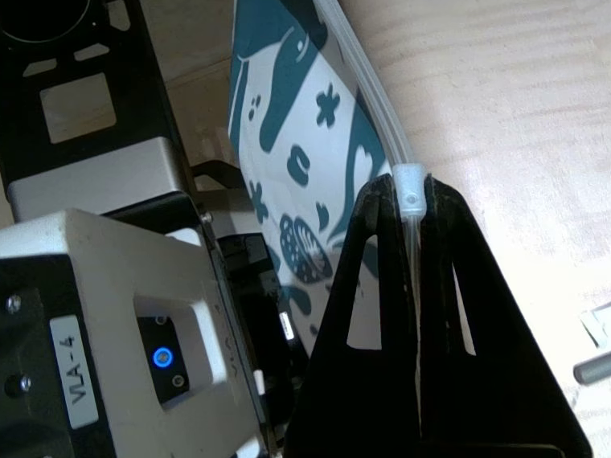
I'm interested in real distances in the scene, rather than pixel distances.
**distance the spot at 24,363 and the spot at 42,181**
31 cm

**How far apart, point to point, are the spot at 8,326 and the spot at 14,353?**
1 cm

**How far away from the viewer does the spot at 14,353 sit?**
20 cm

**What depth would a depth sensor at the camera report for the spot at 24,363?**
20 cm

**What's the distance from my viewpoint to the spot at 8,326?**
20 cm

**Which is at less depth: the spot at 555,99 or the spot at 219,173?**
The spot at 555,99

